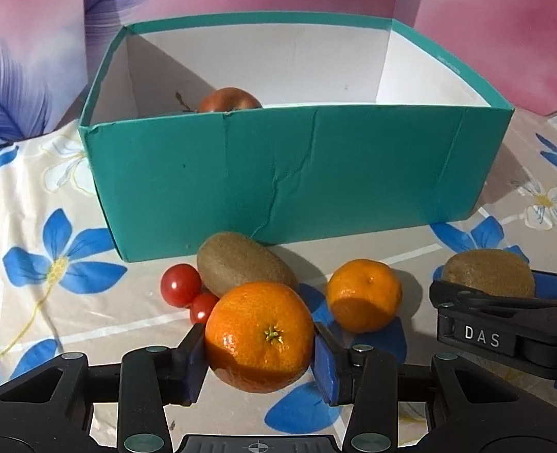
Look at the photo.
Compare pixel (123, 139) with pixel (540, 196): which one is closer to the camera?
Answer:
Pixel (123, 139)
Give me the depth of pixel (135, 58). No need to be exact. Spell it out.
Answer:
Thirteen inches
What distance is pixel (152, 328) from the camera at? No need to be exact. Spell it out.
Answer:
Nine inches
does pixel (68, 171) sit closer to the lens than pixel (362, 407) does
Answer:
No
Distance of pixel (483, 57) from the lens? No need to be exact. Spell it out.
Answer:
Nineteen inches
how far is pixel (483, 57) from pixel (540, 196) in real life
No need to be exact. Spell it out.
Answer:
Eleven inches
